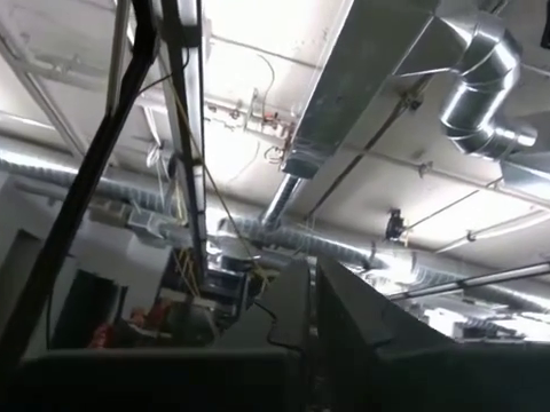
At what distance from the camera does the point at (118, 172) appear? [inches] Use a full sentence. Seen from the camera, the point at (118, 172) lies at a depth of 179.1 in.
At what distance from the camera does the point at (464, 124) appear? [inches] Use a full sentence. Seen from the camera, the point at (464, 124) lies at a depth of 80.9 in.
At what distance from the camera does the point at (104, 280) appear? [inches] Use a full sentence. Seen from the camera, the point at (104, 280) lies at a depth of 190.3 in.
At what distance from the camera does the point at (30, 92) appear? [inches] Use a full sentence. Seen from the camera, the point at (30, 92) lies at a depth of 119.5 in.
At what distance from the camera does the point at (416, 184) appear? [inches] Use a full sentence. Seen from the camera, the point at (416, 184) lies at a depth of 135.1 in.
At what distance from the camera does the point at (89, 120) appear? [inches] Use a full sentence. Seen from the camera, the point at (89, 120) lies at a depth of 134.2 in.
